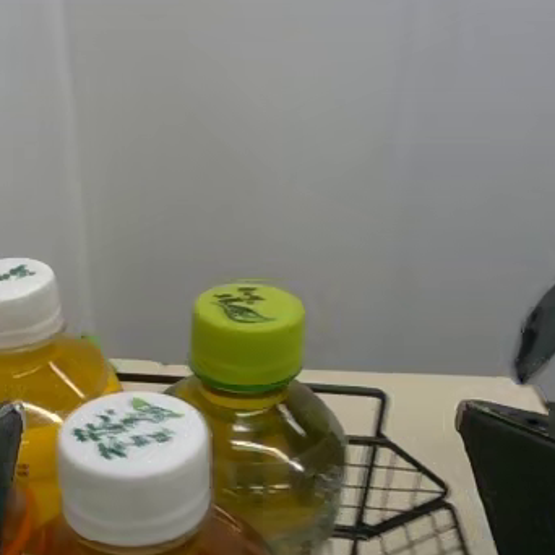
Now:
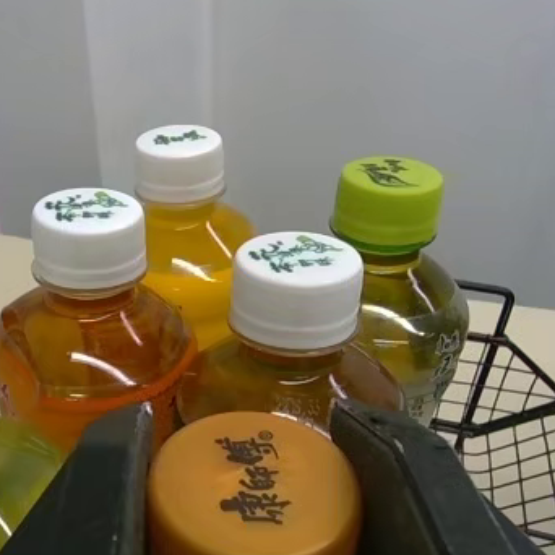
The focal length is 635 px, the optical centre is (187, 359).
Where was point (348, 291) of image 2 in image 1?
[191, 473]
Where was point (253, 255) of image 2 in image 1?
[79, 435]
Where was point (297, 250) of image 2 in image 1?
[131, 422]
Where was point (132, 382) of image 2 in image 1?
out of view
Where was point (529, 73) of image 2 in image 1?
[374, 153]
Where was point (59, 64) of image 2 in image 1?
out of view
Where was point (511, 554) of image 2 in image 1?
on the gripper
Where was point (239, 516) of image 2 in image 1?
out of view
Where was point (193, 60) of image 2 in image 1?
[58, 153]
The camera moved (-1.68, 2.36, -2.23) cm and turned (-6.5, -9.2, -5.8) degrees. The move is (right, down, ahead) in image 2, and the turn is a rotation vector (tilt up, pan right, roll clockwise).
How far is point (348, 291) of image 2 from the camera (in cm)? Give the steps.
In image 1: (191, 473)
Lens distortion: small
Without the rotation = (191, 473) rotated by (6.5, 9.2, 5.8) degrees = (285, 406)
Parallax in y = 406 - 291 = 115 px
Pixels from centre = 406 - 359 = 47 px
Depth = (focal length * move down - pixels from centre * move ahead) / parallax = (635 * 2.36 - 47 * (-2.23)) / 115 = (1498.6 - (-104.81)) / 115 = 1603.41 / 115 = 13.9 cm
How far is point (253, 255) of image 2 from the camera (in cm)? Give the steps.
In image 1: (79, 435)
Lens distortion: small
Without the rotation = (79, 435) rotated by (6.5, 9.2, 5.8) degrees = (179, 356)
Parallax in y = 356 - 255 = 101 px
Pixels from centre = 356 - 359 = -3 px
Depth = (focal length * move down - pixels from centre * move ahead) / parallax = (635 * 2.36 - (-3) * (-2.23)) / 101 = (1498.6 - 6.69) / 101 = 1491.91 / 101 = 14.8 cm
